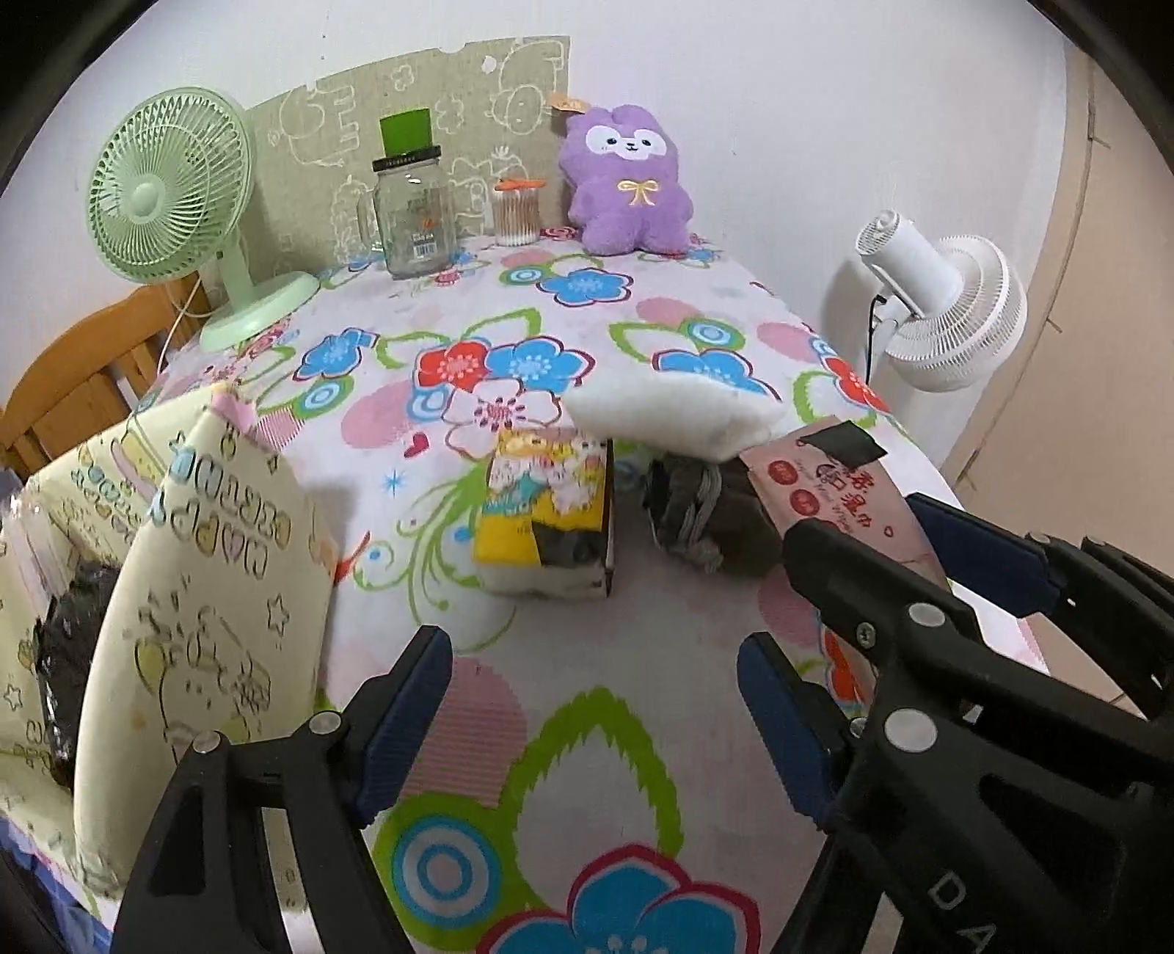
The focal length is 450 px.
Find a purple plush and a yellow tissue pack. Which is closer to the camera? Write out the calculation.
Purple plush: pixel (617, 157), depth ≈ 37.2 cm
Yellow tissue pack: pixel (544, 521), depth ≈ 16.4 cm
Comparison: 16.4 < 37.2
Closer to the camera: yellow tissue pack
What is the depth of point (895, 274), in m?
0.46
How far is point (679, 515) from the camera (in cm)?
16.1
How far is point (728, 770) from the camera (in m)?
0.13
